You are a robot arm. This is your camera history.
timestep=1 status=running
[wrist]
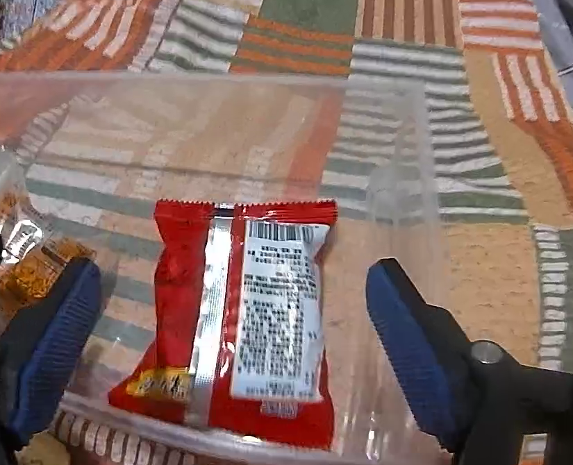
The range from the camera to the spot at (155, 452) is 6.6 inches.
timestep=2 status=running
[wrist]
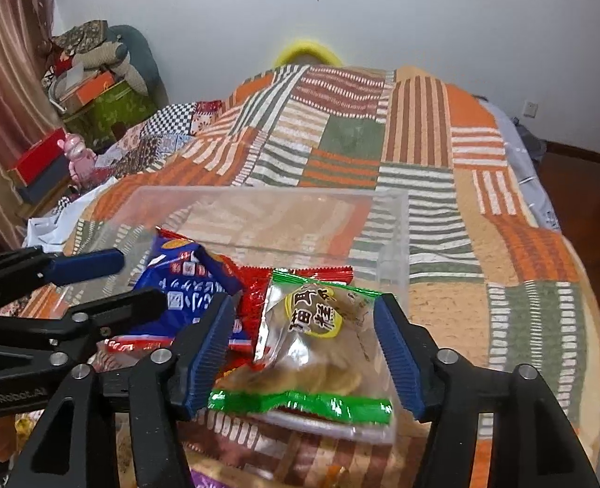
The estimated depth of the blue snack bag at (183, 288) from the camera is 6.7 inches.
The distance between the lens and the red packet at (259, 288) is 8.4 inches.
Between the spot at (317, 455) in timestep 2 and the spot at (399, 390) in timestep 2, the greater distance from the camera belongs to the spot at (317, 455) in timestep 2.
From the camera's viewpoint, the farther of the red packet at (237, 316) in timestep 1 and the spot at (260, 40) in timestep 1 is the spot at (260, 40) in timestep 1.
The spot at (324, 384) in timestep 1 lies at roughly 6.6 inches from the camera.
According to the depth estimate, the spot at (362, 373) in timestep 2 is 4.4 inches from the camera.
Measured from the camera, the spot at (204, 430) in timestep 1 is 6.2 inches away.
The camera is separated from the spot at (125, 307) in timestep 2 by 4.4 inches.
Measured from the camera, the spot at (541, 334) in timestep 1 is 6.9 inches away.
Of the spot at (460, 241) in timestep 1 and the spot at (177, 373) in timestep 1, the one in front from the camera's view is the spot at (177, 373) in timestep 1.
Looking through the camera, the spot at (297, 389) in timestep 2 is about 4.4 inches away.
